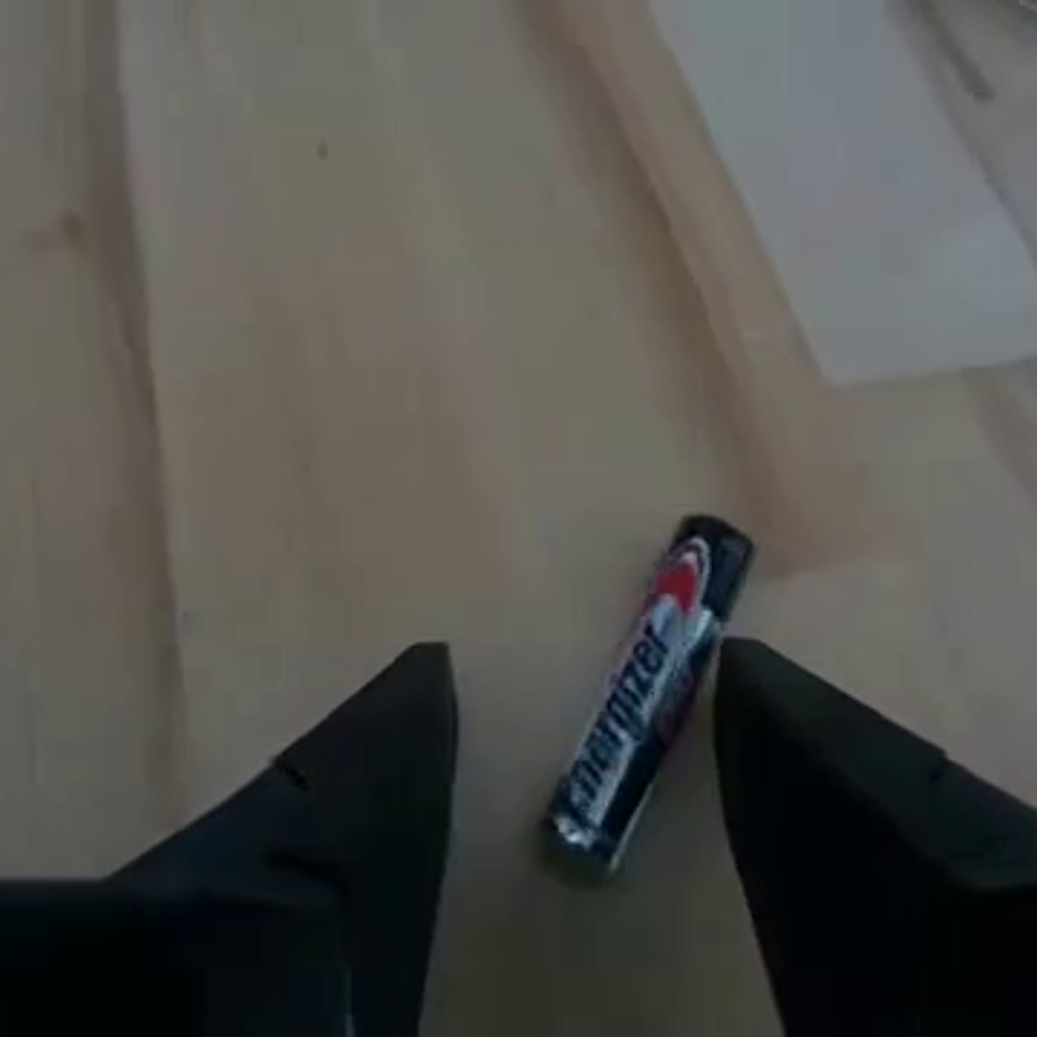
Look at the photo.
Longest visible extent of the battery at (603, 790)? About 4.4 cm, I think.
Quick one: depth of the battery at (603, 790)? It's about 10.2 cm away.
